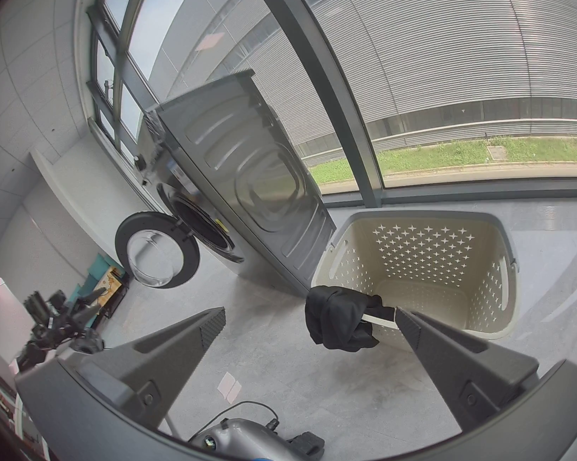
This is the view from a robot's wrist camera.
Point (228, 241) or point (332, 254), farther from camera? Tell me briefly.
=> Probably point (228, 241).
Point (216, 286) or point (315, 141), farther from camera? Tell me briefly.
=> Probably point (216, 286).
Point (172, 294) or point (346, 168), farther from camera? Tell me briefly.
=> Probably point (172, 294).
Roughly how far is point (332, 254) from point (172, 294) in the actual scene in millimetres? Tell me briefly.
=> Approximately 1642mm.
